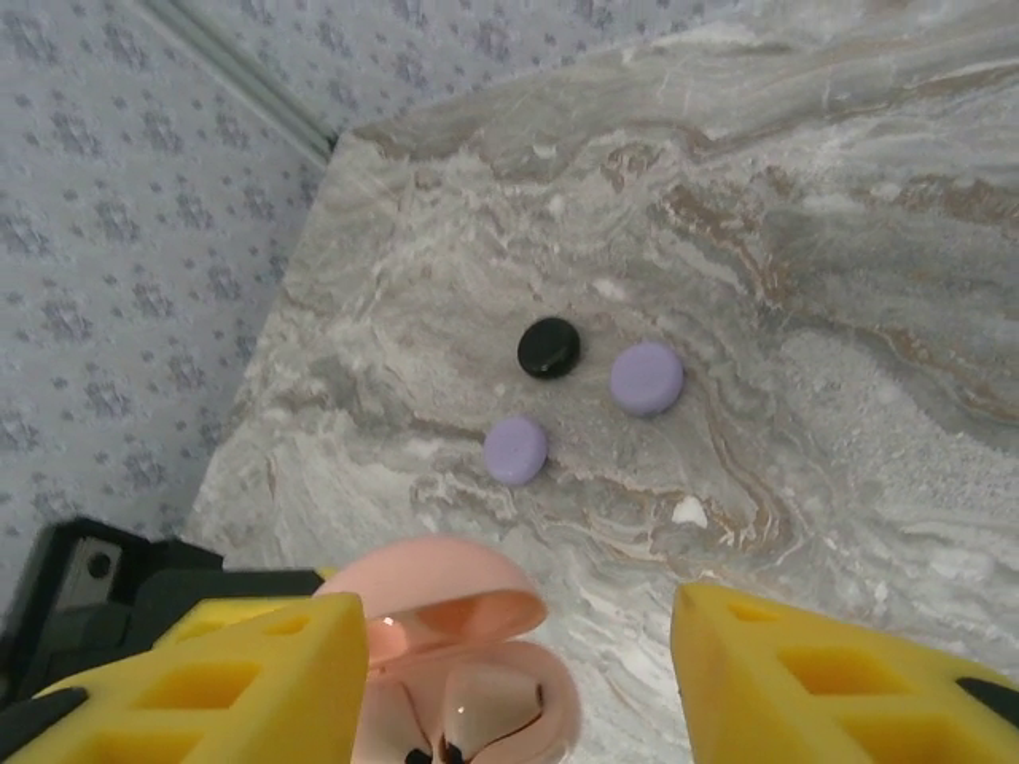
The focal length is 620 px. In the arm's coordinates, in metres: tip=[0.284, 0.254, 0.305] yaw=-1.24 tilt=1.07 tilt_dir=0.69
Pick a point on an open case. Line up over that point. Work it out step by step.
Open case: at (452, 669)
Going straight down, the gripper lands at: (834, 696)
Gap right in the image ≈ -0.020 m
Gap up in the image ≈ -0.005 m, ignoring height (the point only appears above the landing spot because of the viewpoint)
Image right, in the arm's axes = (cos(yaw), sin(yaw)) = (cos(-1.24), sin(-1.24)) = (0.325, -0.946)
Image up, in the arm's axes = (-sin(yaw), cos(yaw)) = (0.946, 0.325)
Move = gap right · image right + gap up · image up = -0.020 · (0.325, -0.946) + (-0.005) · (0.946, 0.325) = (-0.011, 0.017) m
Target = tip + move = (0.284, 0.254) + (-0.011, 0.017) = (0.273, 0.271) m
Length of the move = √((-0.011)² + 0.017²) = 0.02025 m
Lined up already (within 0.02 m)? 0.02025 ≥ 0.02, so no
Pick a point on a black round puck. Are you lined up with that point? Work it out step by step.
Black round puck: at (548, 346)
Going straight down, the gripper lands at: (834, 696)
Gap right in the image ≈ -0.132 m
Gap up in the image ≈ 0.236 m
Image right, in the arm's axes = (cos(yaw), sin(yaw)) = (cos(-1.24), sin(-1.24)) = (0.325, -0.946)
Image up, in the arm's axes = (-sin(yaw), cos(yaw)) = (0.946, 0.325)
Move = gap right · image right + gap up · image up = -0.132 · (0.325, -0.946) + 0.236 · (0.946, 0.325) = (0.180, 0.202) m
Target = tip + move = (0.284, 0.254) + (0.180, 0.202) = (0.464, 0.456) m
Length of the move = √(0.180² + 0.202²) = 0.271 m
Lined up (within 0.02 m)? 0.271 ≥ 0.02, so no
